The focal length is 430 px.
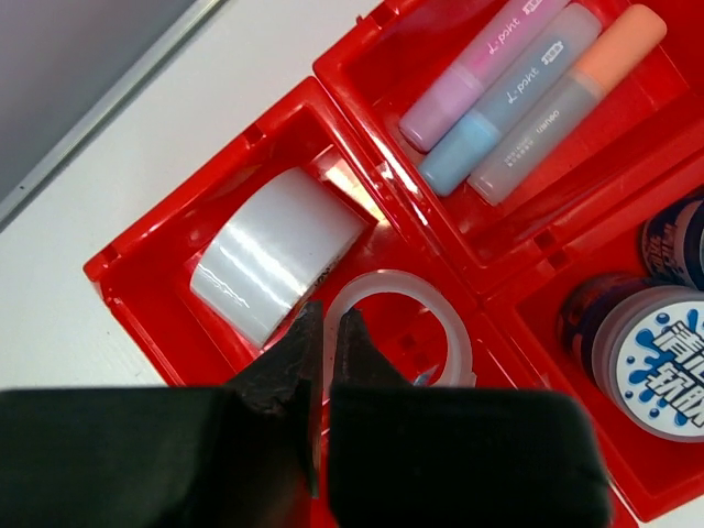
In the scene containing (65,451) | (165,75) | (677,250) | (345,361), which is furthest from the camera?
(165,75)

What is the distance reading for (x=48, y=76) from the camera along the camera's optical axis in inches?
10.51

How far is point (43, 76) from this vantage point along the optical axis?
0.870ft

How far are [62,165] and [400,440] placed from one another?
33.4 centimetres

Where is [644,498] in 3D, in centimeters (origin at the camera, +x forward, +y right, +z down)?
(17.9, 12.2, 9.7)

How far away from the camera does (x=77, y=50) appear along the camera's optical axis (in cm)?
26.4

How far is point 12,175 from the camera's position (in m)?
0.30

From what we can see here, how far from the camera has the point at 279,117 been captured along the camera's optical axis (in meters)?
0.18

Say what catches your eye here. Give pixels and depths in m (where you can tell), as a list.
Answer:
- light-blue marker (510, 98): 0.223 m
- purple marker (474, 66): 0.223 m
- white tape roll (276, 249): 0.182 m
- red tray (143, 249): 0.205 m
- clear tape roll (439, 314)
- orange-capped marker (572, 98): 0.219 m

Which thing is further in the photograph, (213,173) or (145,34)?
(145,34)

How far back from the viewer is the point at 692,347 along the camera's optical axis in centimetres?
17.5

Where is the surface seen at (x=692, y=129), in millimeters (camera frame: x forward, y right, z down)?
(160, 127, -52)

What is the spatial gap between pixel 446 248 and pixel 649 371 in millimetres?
100

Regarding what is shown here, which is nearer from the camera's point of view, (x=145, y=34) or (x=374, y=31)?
(x=374, y=31)

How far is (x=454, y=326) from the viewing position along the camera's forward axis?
0.489 feet

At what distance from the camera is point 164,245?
0.22m

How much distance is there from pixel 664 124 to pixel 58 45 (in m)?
0.33

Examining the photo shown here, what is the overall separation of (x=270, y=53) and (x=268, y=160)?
0.09 m
